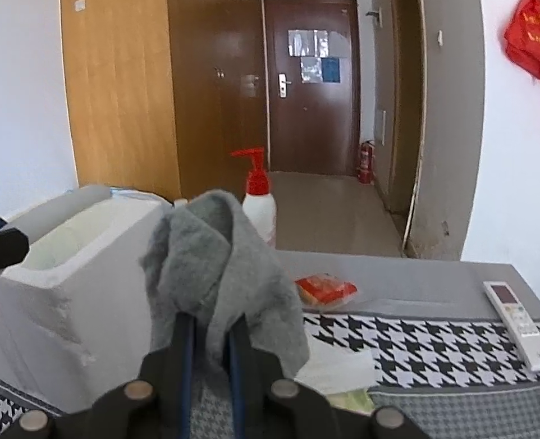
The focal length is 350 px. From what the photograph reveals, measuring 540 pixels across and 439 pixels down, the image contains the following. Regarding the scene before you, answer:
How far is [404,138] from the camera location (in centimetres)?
258.9

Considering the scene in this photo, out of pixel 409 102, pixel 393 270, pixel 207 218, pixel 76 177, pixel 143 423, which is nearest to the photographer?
pixel 143 423

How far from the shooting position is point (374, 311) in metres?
0.430

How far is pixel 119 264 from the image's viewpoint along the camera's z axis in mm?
263

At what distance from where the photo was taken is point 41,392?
244mm

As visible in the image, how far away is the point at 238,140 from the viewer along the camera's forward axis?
2534 mm

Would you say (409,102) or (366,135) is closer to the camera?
(409,102)

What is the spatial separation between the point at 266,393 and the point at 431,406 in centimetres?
30.1

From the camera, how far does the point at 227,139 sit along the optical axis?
2.230 meters

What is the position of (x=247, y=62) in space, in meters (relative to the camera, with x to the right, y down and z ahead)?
(-0.146, -1.331, 2.700)

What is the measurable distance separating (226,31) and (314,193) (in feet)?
5.624

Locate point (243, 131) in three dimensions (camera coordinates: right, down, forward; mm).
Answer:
(-200, -708, 2696)

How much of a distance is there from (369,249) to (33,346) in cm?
221.3

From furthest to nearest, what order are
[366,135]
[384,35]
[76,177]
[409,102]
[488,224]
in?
[366,135]
[384,35]
[409,102]
[76,177]
[488,224]

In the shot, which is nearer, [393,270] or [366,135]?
[393,270]

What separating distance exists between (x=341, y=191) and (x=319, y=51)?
5.050ft

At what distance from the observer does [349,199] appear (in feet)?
10.334

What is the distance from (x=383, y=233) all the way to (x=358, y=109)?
1.733 meters

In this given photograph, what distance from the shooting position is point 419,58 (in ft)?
7.542

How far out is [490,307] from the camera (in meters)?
0.426

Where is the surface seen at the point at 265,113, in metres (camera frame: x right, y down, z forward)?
(-0.021, -1.170, 3.684)

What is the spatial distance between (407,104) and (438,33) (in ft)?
3.435

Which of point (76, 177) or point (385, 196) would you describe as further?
point (385, 196)
